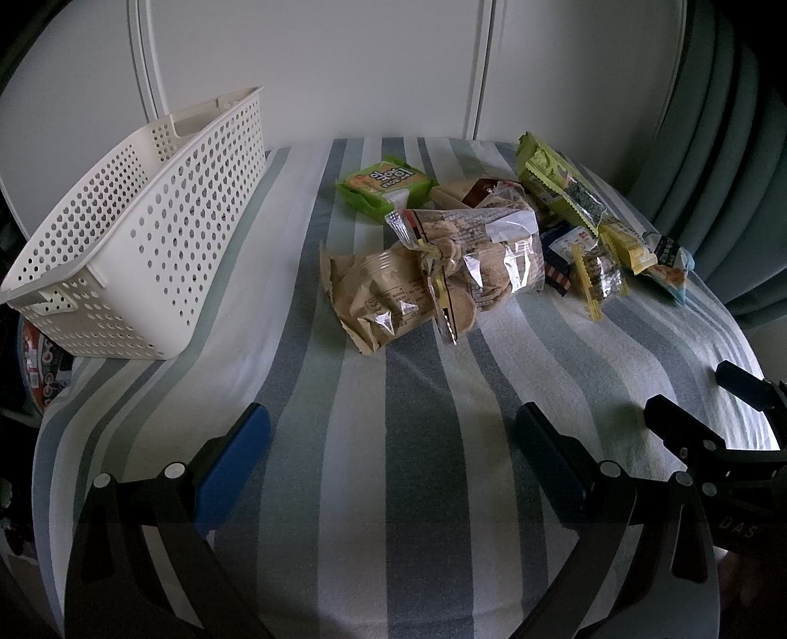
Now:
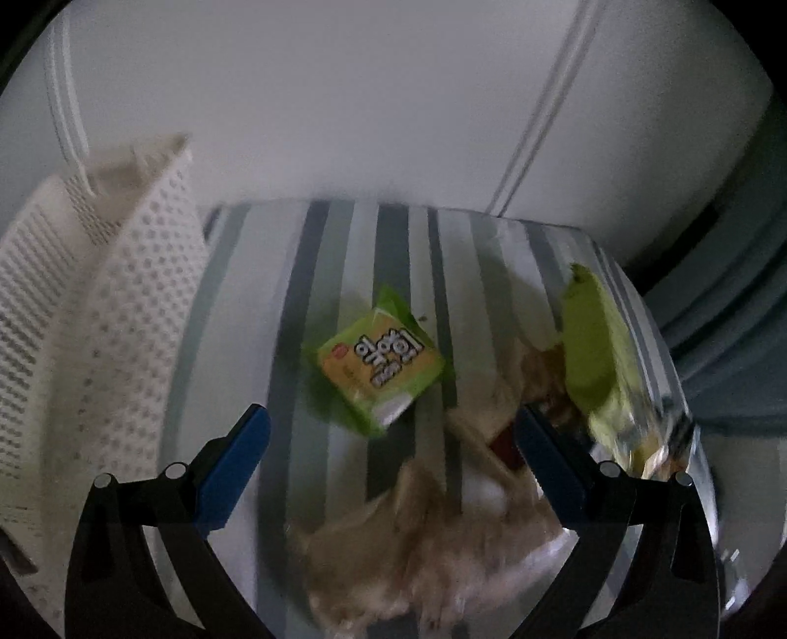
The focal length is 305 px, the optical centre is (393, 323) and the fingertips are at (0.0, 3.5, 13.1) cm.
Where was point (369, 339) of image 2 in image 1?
[378, 172]
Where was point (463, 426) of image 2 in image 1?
[443, 193]
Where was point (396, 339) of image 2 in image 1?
[396, 171]
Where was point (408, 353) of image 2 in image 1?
[404, 175]
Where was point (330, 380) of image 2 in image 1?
[354, 187]
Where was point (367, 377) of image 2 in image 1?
[378, 184]
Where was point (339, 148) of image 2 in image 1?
[349, 102]
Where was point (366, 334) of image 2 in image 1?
[376, 170]
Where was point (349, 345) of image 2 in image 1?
[365, 174]
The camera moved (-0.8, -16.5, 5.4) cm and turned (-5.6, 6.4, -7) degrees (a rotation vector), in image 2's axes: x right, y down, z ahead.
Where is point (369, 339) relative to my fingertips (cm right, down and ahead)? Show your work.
Same point in image 1: (378, 172)
Lens distortion: too large to triangulate
Depth: about 18.1 cm
Right of the camera = (x - centre x) * depth / focal length = (369 - 393) * 18.1 / 305 = -1.4 cm
Down from the camera = (y - centre y) * depth / focal length = (339 - 323) * 18.1 / 305 = 0.9 cm
Offset = (right, down, depth) - fingertips = (-1.4, 0.9, 18.1) - (0.0, 3.5, 13.1) = (-1.4, -2.6, 5.0) cm
Between the fingers? no
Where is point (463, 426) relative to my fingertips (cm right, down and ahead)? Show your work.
Same point in image 1: (443, 193)
Lens distortion: small
Corrected for the turn = (443, 193) rotated by (5.6, -6.4, 7) degrees = (428, 164)
Shift in y = 164 - 426 = -262 px
Pixels from centre = 164 - 323 = -159 px
Depth = (focal length * move down - pixels from centre * move ahead) / shift = (305 * (-16.5) - (-159) * 5.4) / (-262) = (-5032.5 - (-858.6)) / (-262) = -4173.9 / (-262) = 15.9 cm
Right of the camera: about 3.9 cm
Down from the camera: about 5.7 cm
Offset = (right, down, depth) - fingertips = (3.9, 5.7, 15.9) - (0.0, 3.5, 13.1) = (3.9, 2.2, 2.8) cm
Between the fingers? no
